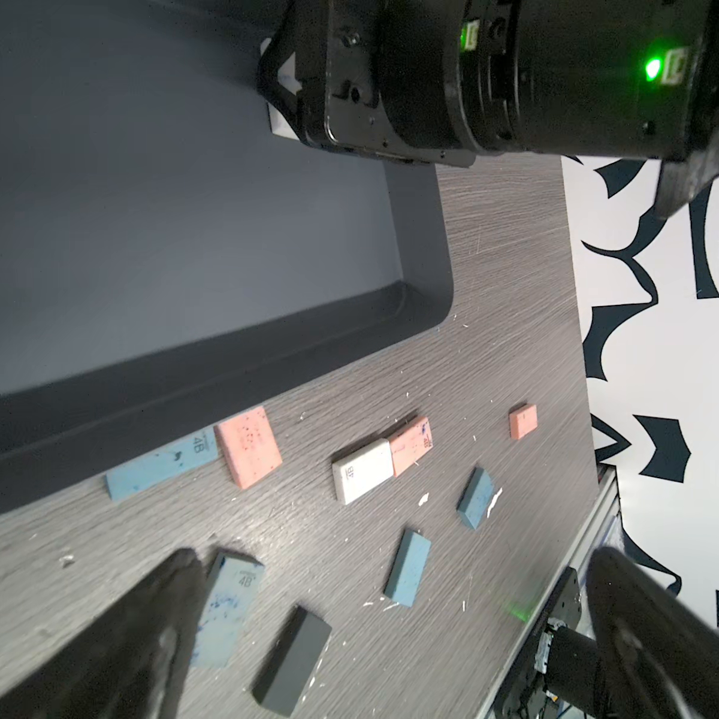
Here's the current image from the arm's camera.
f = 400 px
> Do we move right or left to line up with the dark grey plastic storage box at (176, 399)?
Left
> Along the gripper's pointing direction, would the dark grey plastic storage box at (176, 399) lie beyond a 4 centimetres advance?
Yes
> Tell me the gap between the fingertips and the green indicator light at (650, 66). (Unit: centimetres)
12.5 centimetres
